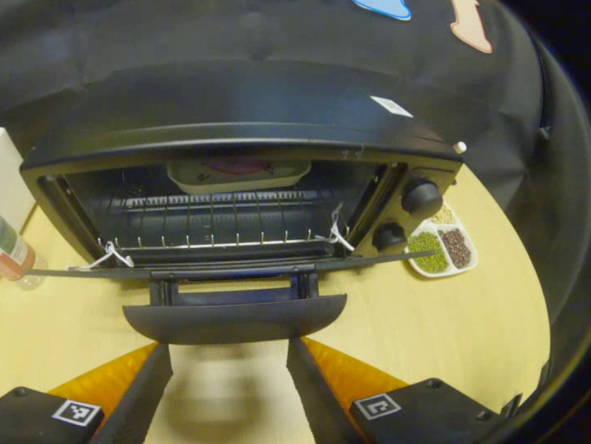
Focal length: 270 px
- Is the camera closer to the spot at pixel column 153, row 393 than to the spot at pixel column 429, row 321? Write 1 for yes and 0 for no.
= 1
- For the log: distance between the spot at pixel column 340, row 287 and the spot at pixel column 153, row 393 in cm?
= 23.1
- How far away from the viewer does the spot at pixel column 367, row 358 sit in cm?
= 23.7
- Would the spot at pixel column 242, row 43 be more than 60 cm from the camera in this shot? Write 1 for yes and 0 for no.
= 0
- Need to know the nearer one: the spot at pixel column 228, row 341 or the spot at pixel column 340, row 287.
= spot at pixel column 228, row 341
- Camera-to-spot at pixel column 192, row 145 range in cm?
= 12.5
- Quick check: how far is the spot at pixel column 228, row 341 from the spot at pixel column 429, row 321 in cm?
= 26.6
